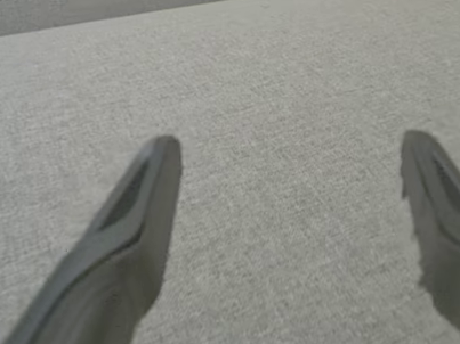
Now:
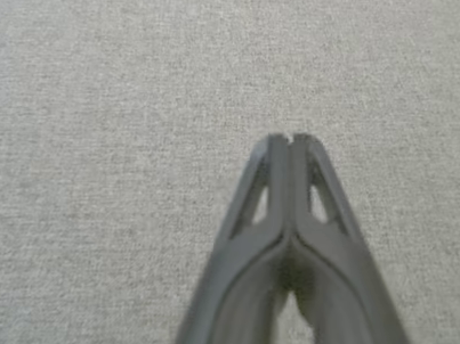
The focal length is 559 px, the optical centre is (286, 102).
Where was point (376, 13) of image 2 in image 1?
out of view
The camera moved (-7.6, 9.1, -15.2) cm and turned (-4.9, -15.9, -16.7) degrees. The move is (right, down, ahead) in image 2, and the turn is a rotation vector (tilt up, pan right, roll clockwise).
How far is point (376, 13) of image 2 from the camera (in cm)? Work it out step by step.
In image 1: out of view, so can't triangulate
Depth: about 29.9 cm
